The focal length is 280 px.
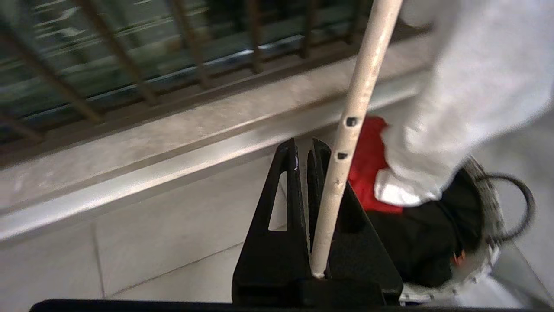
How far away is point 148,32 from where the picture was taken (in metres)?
0.511

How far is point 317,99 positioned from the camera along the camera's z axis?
73.1 cm

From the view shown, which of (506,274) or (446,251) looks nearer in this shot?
(446,251)

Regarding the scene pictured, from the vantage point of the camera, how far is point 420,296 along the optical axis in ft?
1.664

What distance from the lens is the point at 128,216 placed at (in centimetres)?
88.5

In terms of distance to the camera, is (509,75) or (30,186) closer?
(509,75)

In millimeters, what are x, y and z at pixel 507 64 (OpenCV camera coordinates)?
(240, -98, 292)

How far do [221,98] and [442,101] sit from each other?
511 mm

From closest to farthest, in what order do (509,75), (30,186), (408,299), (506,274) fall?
(509,75) < (408,299) < (30,186) < (506,274)

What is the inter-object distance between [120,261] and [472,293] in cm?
91.5

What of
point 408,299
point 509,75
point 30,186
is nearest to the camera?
point 509,75

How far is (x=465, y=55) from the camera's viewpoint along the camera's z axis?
0.298m

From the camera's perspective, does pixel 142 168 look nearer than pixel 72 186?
No

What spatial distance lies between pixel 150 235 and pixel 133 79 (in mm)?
505

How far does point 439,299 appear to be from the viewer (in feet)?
1.878

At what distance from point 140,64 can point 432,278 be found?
2.319 feet

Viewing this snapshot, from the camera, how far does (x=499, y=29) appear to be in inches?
10.68

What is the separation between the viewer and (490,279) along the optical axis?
59.8 centimetres

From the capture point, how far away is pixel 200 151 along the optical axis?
79.5cm

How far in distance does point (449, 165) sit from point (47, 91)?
0.720 metres

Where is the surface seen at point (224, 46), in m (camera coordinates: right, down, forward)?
(-0.115, -0.244, 0.616)

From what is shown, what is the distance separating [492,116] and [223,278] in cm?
76.3

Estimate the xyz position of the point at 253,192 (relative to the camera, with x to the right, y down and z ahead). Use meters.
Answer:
(-0.075, 0.110, 0.918)
